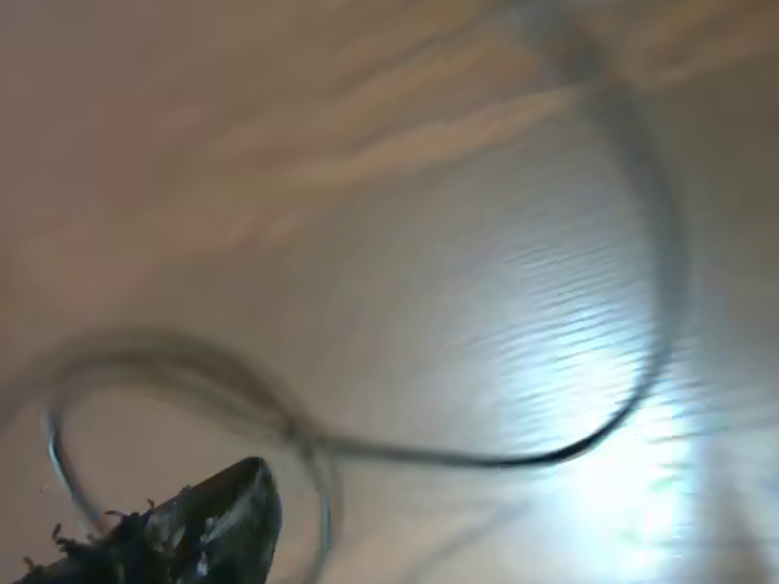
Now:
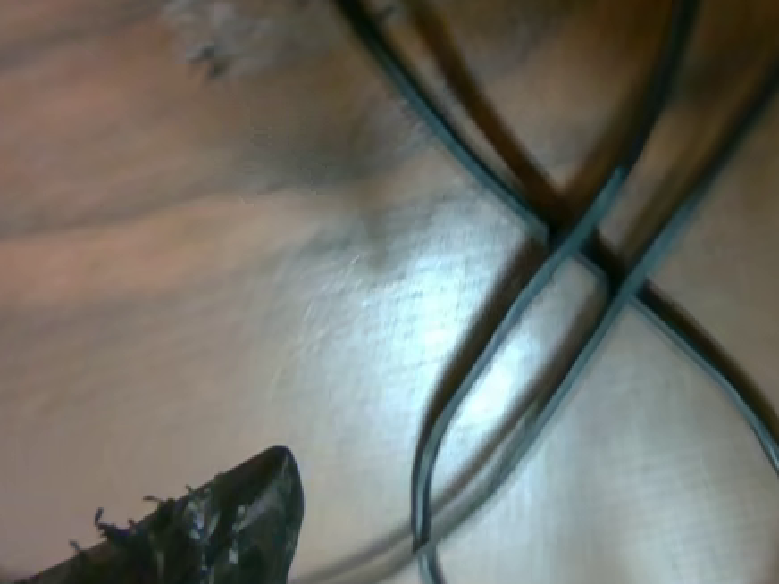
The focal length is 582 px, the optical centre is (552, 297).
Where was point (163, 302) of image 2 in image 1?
[486, 145]
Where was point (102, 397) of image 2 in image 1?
[444, 202]
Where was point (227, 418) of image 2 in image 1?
[502, 217]
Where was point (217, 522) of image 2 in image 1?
on the gripper
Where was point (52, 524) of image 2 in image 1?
[399, 287]
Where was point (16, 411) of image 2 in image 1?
[403, 210]
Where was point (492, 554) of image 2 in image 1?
[636, 325]
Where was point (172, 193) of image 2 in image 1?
[503, 87]
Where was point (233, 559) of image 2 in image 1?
on the gripper
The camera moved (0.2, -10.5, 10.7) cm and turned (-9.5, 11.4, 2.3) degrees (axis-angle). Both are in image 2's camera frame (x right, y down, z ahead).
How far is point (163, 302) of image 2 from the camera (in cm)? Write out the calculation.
In image 1: (486, 145)
Lens distortion: small
With the camera's turn undone = (486, 145) rotated by (9.5, -11.4, -2.3) degrees = (347, 31)
Parallax in y = 31 - 302 = -271 px
Pixels from centre = 31 - 297 = -266 px
Depth = (focal length · move down - pixels from centre · move ahead) / parallax = (582 · (-10.5) - (-266) · 10.7) / (-271) = (-6111 - (-2846.2)) / (-271) = -3264.8 / (-271) = 12.0 cm
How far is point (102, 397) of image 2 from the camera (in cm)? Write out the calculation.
In image 1: (444, 202)
Lens distortion: small
With the camera's turn undone = (444, 202) rotated by (9.5, -11.4, -2.3) degrees = (304, 97)
Parallax in y = 97 - 397 = -300 px
Pixels from centre = 97 - 297 = -200 px
Depth = (focal length · move down - pixels from centre · move ahead) / parallax = (582 · (-10.5) - (-200) · 10.7) / (-300) = (-6111 - (-2140)) / (-300) = -3971 / (-300) = 13.2 cm
